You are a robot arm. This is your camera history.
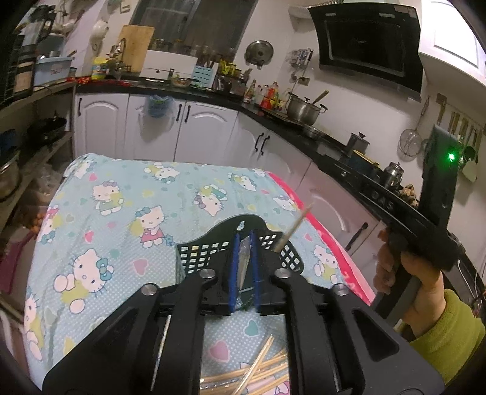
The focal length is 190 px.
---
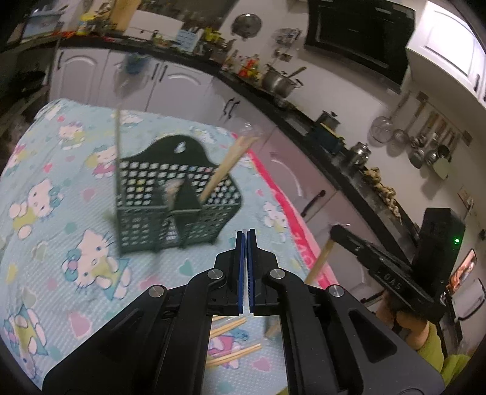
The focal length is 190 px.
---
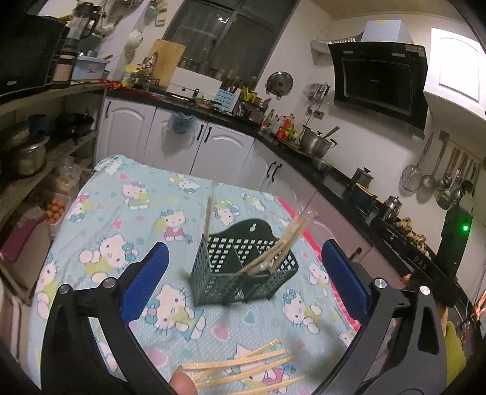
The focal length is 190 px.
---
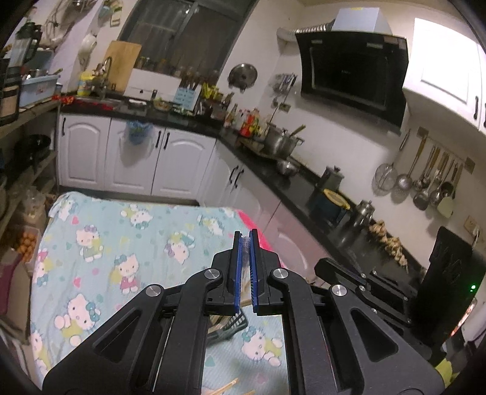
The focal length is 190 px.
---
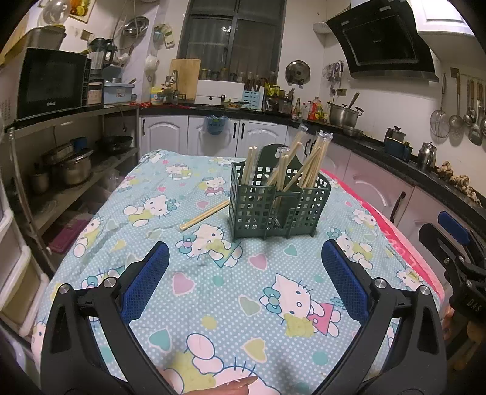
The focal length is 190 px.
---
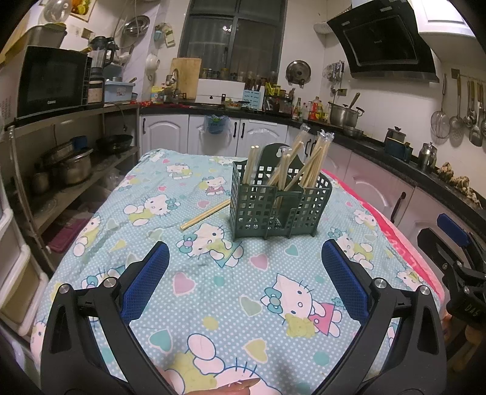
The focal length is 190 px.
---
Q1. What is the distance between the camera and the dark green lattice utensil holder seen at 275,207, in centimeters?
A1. About 31.9 cm

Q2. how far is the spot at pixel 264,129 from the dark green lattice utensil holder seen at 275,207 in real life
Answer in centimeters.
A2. About 130.0 cm

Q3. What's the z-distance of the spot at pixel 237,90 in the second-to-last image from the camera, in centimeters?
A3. About 179.2 cm

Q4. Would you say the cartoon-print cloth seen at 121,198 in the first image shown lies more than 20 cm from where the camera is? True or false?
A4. True

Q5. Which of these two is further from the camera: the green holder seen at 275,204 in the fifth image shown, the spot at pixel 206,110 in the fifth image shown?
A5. The spot at pixel 206,110 in the fifth image shown

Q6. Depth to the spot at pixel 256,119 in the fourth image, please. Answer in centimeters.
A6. About 167.9 cm

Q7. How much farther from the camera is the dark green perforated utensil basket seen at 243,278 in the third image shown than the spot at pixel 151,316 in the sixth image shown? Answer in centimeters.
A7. 10.8 cm

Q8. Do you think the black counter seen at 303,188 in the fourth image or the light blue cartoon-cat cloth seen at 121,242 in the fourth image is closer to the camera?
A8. The light blue cartoon-cat cloth

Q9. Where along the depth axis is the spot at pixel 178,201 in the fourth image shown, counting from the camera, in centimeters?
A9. About 157.8 cm

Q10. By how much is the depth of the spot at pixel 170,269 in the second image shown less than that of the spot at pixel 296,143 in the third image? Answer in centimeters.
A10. 147.5 cm

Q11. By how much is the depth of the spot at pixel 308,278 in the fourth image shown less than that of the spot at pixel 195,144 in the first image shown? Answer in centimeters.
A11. 72.5 cm

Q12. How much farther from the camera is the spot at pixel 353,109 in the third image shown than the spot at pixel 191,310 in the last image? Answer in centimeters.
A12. 109.2 cm

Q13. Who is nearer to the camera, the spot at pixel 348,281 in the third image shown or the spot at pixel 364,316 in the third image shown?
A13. The spot at pixel 364,316 in the third image shown

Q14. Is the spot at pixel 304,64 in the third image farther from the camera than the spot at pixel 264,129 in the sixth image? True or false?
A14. True

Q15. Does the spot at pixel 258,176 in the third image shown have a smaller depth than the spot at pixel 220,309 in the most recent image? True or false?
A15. False

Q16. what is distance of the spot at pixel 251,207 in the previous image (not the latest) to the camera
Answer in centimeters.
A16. About 30.9 cm

